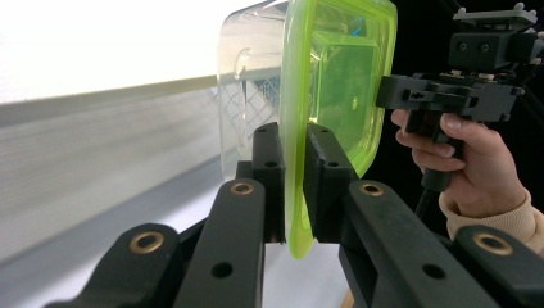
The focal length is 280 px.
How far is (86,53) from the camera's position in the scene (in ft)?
1.211

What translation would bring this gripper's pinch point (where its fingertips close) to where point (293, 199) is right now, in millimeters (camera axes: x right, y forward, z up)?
(4, 7, -23)

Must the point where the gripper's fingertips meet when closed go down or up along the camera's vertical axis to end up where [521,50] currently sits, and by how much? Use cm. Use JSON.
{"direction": "up", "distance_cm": 8.0}

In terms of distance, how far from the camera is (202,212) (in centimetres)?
36.8

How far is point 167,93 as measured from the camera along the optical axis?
1.382ft

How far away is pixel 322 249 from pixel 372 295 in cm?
43.2

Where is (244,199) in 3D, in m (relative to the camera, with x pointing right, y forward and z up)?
(-0.007, 0.071, -0.012)

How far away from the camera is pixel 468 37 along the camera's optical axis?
0.244 m

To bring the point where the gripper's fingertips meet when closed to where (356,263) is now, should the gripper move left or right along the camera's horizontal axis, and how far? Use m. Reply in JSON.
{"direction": "right", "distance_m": 0.018}

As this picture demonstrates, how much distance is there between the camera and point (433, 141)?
258mm

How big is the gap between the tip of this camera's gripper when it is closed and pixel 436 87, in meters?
0.169

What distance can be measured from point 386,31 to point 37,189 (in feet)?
1.075

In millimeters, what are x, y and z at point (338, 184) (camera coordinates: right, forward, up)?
(20, 83, -9)

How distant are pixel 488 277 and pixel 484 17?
0.276 m

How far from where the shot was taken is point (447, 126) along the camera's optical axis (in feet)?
0.742

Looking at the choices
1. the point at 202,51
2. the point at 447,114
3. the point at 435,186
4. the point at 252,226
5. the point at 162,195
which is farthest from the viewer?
the point at 202,51

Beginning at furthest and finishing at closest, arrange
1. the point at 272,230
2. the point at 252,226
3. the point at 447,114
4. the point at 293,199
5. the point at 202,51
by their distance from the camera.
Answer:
the point at 202,51 → the point at 447,114 → the point at 293,199 → the point at 272,230 → the point at 252,226

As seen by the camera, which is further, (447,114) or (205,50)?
(205,50)

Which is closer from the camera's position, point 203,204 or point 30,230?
point 30,230

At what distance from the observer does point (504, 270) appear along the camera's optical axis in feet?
0.167

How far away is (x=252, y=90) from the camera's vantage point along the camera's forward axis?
0.168 metres

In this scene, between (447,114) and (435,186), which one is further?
(435,186)

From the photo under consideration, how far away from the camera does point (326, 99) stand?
0.626ft

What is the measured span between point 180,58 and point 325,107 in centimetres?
37.2

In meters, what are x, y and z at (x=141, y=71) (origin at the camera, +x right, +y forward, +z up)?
(-0.194, 0.412, 0.123)

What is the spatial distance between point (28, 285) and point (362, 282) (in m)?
0.286

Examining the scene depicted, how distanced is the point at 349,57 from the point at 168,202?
269 millimetres
